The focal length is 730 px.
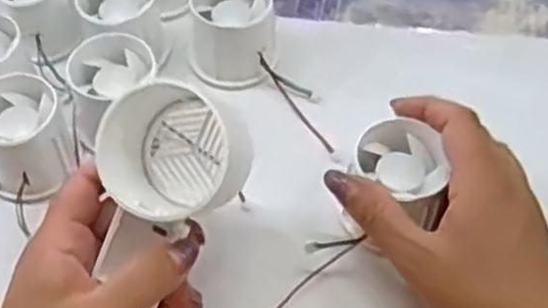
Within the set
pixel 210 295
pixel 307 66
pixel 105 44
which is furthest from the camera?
pixel 307 66

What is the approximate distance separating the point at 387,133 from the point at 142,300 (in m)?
0.162

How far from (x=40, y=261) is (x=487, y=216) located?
8.01 inches

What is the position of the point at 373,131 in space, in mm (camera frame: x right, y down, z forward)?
(52, -11, 388)

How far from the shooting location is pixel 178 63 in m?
0.481

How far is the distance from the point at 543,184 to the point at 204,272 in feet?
0.664

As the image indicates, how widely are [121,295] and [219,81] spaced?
0.646 feet

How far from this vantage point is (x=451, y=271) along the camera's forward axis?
332mm

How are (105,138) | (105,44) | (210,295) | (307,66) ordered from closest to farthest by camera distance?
(105,138), (210,295), (105,44), (307,66)

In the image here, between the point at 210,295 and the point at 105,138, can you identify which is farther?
the point at 210,295

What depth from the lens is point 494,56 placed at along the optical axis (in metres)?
0.480

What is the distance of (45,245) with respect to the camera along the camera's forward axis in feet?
1.048

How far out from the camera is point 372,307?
37.2cm

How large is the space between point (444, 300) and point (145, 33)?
24.7cm

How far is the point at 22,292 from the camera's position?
31.2 centimetres

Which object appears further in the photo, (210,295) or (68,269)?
(210,295)

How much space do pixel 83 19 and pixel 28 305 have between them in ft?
0.654

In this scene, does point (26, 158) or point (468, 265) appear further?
point (26, 158)

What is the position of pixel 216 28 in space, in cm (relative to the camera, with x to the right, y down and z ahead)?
(-3.5, -7.5, 44.0)

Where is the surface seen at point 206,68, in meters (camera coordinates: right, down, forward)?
(-0.043, -0.054, 0.462)

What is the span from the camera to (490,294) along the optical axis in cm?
32.6

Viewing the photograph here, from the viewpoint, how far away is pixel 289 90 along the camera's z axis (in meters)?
0.456

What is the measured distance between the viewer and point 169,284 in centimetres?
31.1
